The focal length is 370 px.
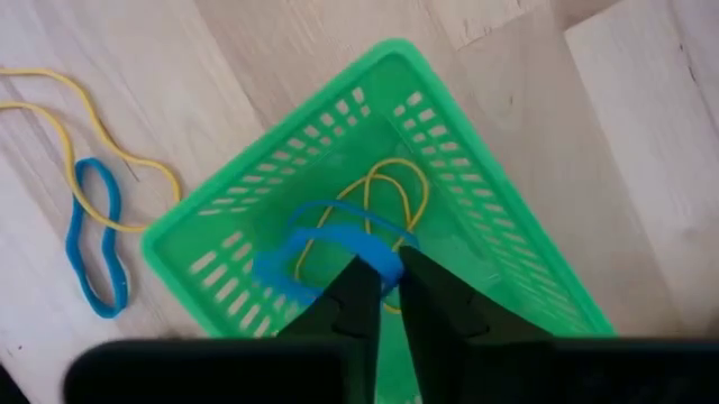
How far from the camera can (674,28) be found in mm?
158

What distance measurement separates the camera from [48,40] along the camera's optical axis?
0.530 ft

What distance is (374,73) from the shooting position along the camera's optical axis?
115 mm

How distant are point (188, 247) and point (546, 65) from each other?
0.545 ft

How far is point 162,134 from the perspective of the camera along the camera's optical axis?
0.17 metres

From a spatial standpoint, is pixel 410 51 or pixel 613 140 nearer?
pixel 410 51

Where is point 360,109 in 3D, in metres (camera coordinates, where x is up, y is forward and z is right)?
(0.037, 0.147, 0.001)

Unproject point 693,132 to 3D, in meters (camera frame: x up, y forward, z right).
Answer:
(0.031, 0.164, 0.153)

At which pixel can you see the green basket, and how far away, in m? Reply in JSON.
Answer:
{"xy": [371, 202], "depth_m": 0.170}

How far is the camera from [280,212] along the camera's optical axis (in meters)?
0.17

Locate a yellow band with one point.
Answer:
(101, 141)

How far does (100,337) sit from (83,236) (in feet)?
0.17

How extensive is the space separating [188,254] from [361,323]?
0.292 feet

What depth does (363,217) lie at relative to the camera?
6.73 inches

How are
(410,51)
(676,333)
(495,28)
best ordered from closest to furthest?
(410,51) → (495,28) → (676,333)

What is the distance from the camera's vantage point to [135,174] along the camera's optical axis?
6.70 inches

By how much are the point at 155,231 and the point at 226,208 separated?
0.03 m

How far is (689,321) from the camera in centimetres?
17.8

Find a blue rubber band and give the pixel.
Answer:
(320,253)

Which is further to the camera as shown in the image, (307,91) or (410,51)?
(307,91)
